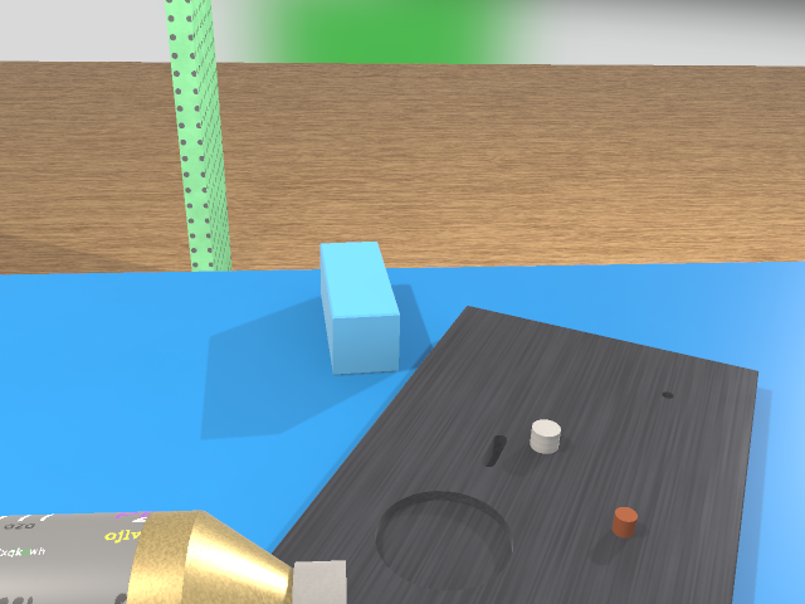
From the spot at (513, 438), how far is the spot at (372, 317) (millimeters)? 82 mm
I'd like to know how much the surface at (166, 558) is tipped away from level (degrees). 7 deg
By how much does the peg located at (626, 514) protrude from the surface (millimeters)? 7 mm
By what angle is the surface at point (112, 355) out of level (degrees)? 0 deg
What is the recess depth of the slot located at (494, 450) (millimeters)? 9 mm
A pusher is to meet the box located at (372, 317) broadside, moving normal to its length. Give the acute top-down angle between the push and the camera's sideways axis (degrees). 10 deg
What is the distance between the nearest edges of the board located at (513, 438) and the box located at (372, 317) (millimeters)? 13 mm
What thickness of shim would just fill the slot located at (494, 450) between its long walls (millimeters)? 5 mm
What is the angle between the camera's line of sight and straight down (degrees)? 62 deg
